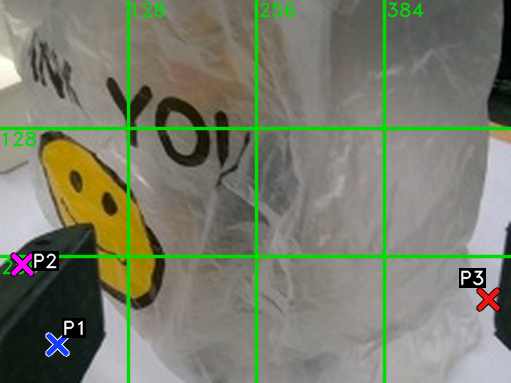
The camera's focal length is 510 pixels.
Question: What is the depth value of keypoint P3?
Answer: 339 millimeters

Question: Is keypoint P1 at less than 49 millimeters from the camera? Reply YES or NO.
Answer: NO

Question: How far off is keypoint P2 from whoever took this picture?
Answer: 79 millimeters

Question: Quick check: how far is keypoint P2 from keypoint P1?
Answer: 14 millimeters

